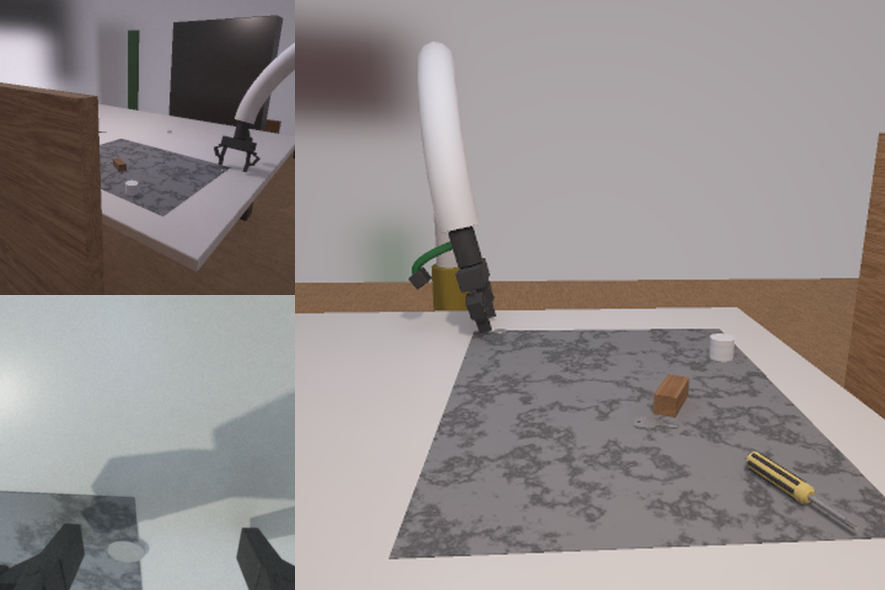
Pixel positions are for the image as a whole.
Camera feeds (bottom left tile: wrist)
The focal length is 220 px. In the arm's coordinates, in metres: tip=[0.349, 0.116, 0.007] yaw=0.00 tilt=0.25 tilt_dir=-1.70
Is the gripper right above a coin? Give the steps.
Coin: at (126, 550)
Where the gripper would land: (161, 527)
Error right in the picture ≈ -0.019 m
Error up in the picture ≈ -0.019 m
Picture right, in the arm's axes = (cos(yaw), sin(yaw)) = (cos(0.00), sin(0.00)) = (1.000, 0.000)
Picture up, in the arm's axes = (-sin(yaw), cos(yaw)) = (0.000, 1.000)
Move = error right × picture right + error up × picture up = -0.019 × (1.000, 0.000) + (-0.019) × (0.000, 1.000) = (-0.019, -0.019) m
Goal = tip + move = (0.349, 0.116) + (-0.019, -0.019) = (0.330, 0.097) m
Distance to move = √((-0.019)² + (-0.019)²) = 0.027 m
Lined up (within 0.02 m)? 0.027 ≥ 0.02, so no
